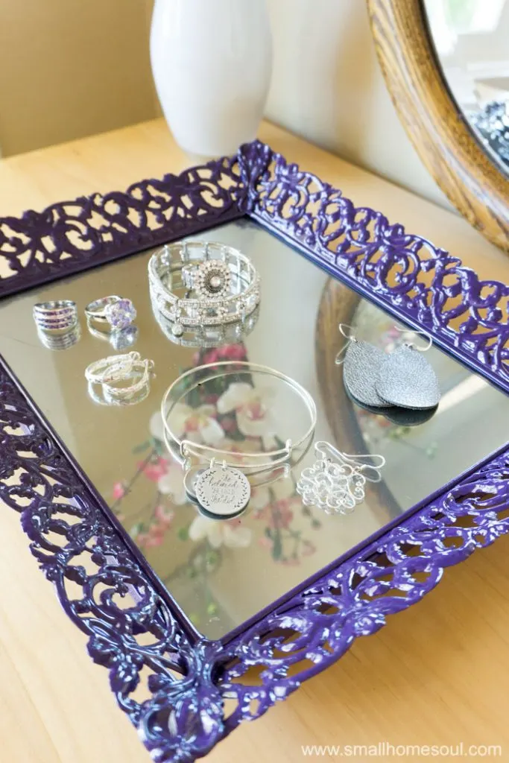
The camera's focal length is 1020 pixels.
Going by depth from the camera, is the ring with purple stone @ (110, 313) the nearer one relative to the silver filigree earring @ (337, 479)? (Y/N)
N

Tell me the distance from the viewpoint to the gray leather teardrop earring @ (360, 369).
~461 mm

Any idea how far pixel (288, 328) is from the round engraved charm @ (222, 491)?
~118 mm

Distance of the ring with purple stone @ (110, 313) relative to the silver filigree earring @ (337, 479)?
~148 mm

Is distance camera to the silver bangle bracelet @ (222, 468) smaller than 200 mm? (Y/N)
N

